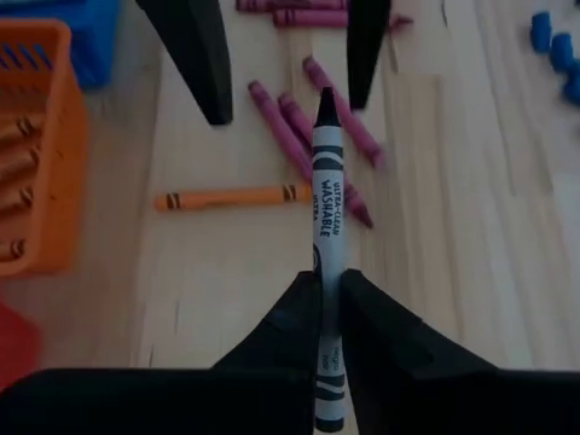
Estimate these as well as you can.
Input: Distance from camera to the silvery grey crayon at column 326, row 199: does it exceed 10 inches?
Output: No.
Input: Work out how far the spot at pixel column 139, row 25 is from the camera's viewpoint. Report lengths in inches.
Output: Around 9.8 inches.
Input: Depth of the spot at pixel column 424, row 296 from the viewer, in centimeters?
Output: Its depth is about 20.3 centimeters.
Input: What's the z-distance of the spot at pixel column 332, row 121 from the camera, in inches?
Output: It's roughly 4.1 inches from the lens.
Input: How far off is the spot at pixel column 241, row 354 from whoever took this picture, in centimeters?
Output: Roughly 6.2 centimeters.
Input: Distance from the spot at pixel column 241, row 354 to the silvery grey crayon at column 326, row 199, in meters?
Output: It's about 0.051 meters.
